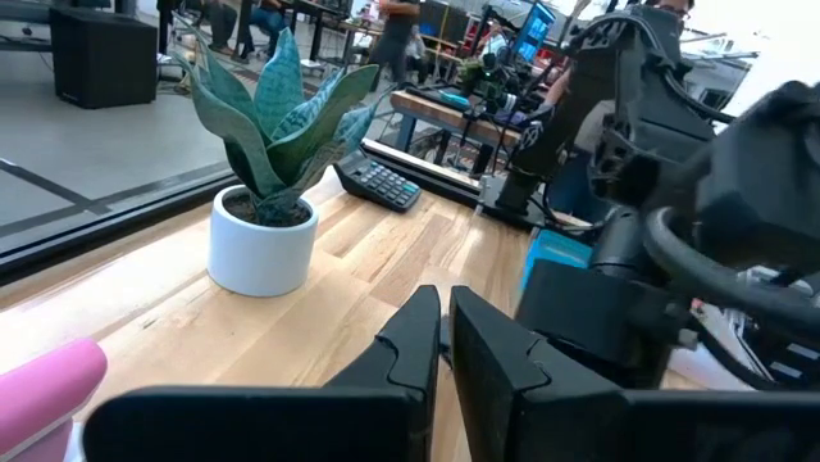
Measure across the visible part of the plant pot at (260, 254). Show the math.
Physical span ≈ 9.3 cm
Edges: (210, 233), (311, 253)
Span in the image = sqrt((311 - 210)^2 + (253 - 233)^2) = 103 px
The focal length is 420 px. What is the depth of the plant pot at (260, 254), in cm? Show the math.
Distance = focal length * physical span / span in the image = 420 * 9.3 / 103 = 37.9 cm
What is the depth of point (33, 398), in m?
0.178
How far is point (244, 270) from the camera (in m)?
0.379
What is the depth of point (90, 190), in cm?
189.9
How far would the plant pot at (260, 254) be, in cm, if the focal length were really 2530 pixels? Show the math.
Distance = focal length * physical span / span in the image = 2530 * 9.3 / 103 = 228.4 cm
